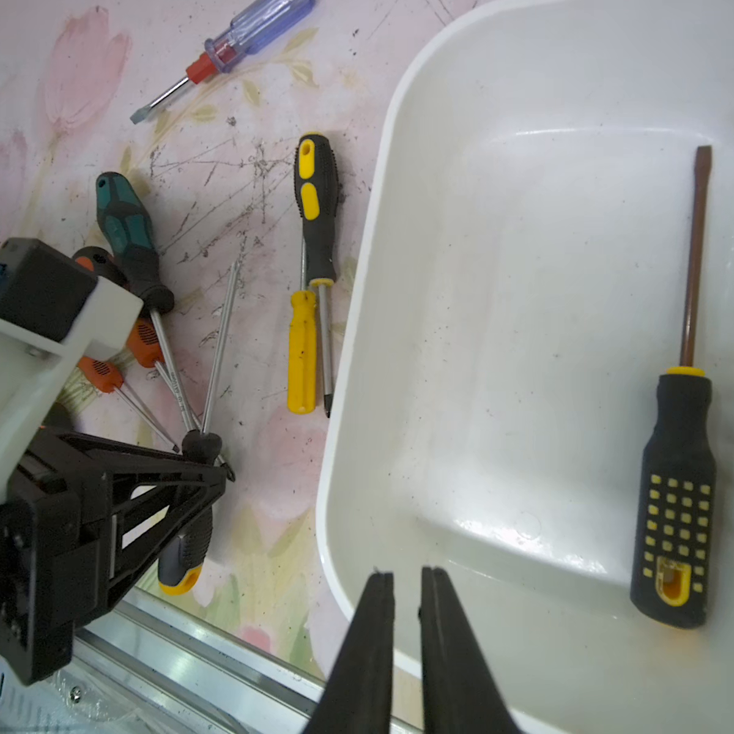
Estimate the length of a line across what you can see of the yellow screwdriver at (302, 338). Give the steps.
Real size ~ 9.5 cm
Edge pixels: (302, 250), (302, 413)
Size in pixels = 413 - 250 = 163 px
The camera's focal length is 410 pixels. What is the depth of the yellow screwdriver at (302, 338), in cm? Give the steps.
Depth = focal length * real size / size in pixels = 410 * 9.5 / 163 = 23.9 cm
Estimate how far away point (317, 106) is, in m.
0.274
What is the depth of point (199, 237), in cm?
30.0
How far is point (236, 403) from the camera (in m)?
0.276
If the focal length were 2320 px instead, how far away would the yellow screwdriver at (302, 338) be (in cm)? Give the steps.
Depth = focal length * real size / size in pixels = 2320 * 9.5 / 163 = 135.2 cm
